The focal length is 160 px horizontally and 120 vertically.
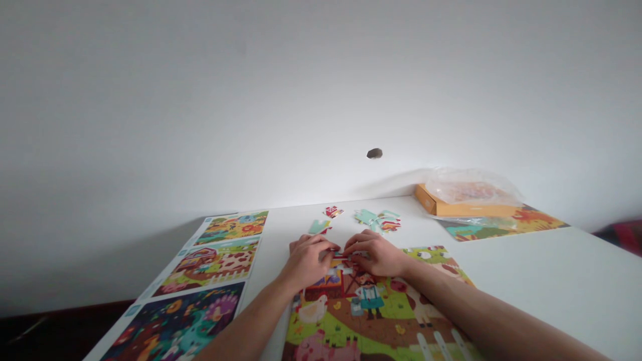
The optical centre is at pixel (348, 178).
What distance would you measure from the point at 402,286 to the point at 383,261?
0.069 metres

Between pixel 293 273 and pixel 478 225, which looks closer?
pixel 293 273

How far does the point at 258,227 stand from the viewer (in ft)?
1.381

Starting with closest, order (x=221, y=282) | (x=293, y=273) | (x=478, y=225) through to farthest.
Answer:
(x=293, y=273), (x=221, y=282), (x=478, y=225)

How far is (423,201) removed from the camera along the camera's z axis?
480 millimetres

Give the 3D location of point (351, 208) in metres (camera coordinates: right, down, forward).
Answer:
(0.011, 0.127, 0.495)

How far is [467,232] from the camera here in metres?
0.382

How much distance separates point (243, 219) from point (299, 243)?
0.787ft

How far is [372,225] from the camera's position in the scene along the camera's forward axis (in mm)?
414

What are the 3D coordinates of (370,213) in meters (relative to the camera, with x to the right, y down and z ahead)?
(0.067, 0.138, 0.464)

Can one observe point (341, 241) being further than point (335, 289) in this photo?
Yes

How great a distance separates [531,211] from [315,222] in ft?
2.016

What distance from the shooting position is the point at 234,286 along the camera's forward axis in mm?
281

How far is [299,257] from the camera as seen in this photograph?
280 mm

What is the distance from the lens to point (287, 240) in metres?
0.376

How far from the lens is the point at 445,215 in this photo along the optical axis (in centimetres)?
42.1

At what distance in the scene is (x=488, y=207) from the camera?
0.425m

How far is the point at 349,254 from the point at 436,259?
176 millimetres

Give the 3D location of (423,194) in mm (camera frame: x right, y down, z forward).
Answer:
(233, 65, 481)

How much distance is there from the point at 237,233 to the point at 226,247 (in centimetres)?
4.7

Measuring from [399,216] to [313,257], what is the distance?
26.9cm

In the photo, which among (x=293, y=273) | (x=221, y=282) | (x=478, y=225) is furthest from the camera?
(x=478, y=225)

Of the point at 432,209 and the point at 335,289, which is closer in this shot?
the point at 335,289
